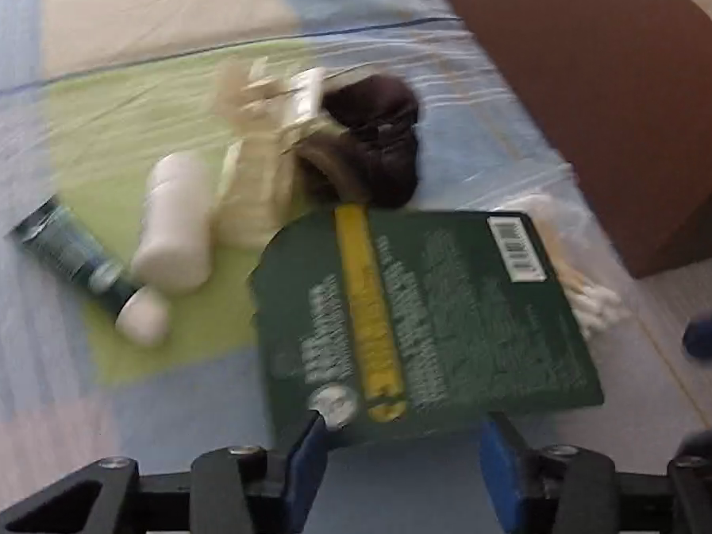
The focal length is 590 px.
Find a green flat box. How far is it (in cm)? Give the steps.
Location: (427, 315)
Endpoints: (257, 341), (565, 293)
Size in pixels = √((565 − 257)² + (341 − 293)²) = 312 px
Physical size ≈ 10.0 cm
Depth = focal length × physical size / size in pixels = 590 × 10.0 / 312 = 18.9 cm
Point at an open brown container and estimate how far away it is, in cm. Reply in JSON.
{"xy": [657, 92], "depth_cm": 22.7}
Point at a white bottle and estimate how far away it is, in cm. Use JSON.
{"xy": [177, 227], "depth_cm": 19.2}
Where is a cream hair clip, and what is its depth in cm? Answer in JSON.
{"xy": [260, 148], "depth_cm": 20.8}
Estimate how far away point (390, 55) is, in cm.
31.5
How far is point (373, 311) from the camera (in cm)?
18.1
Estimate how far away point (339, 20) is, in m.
0.32
